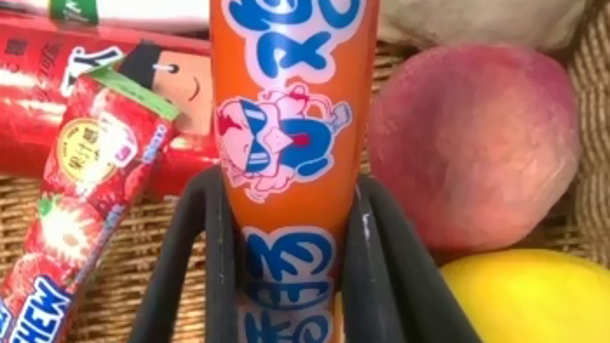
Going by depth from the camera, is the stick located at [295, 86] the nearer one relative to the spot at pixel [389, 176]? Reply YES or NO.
YES
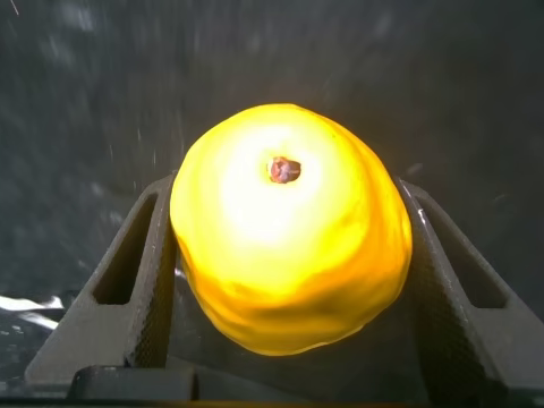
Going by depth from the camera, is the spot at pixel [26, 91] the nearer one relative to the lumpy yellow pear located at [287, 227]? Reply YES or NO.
NO
